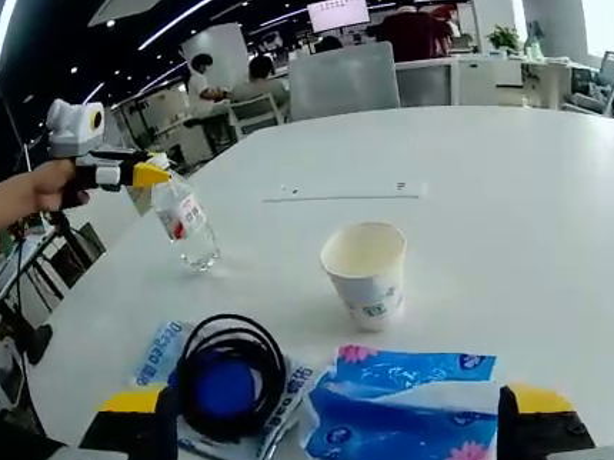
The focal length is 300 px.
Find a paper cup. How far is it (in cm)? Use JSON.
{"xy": [363, 257], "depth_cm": 27.2}
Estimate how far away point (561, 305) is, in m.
0.24
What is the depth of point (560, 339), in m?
0.21
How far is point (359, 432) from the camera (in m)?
0.19
